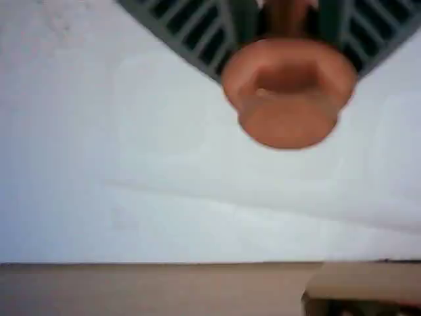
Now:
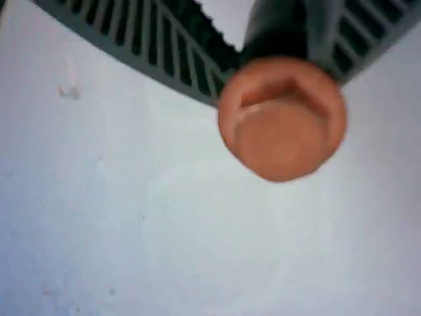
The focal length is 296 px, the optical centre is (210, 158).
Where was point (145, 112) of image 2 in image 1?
[186, 240]
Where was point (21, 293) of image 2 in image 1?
out of view
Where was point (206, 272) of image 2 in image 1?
out of view
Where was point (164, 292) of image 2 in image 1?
out of view
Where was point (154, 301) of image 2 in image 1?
out of view
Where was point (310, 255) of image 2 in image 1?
out of view
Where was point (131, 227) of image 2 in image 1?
out of view
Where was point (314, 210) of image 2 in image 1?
out of view
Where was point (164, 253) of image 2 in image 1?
out of view
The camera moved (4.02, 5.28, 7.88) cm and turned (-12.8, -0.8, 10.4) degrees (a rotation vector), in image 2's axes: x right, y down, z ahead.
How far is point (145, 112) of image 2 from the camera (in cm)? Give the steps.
Same point in image 1: (186, 240)
Lens distortion: small
With the camera's turn undone = (186, 240) rotated by (12.8, 0.8, -10.4) degrees = (200, 175)
Parallax in y = 175 - 112 = 63 px
Pixels from centre = 175 - 158 = 17 px
Depth = (focal length * move down - pixels from centre * move ahead) / parallax = (296 * 5.28 - 17 * 7.88) / 63 = (1562.88 - 133.96) / 63 = 1428.92 / 63 = 22.7 cm
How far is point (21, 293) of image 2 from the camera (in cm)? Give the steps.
Same point in image 1: out of view, so can't triangulate
Estimated depth: about 20.8 cm
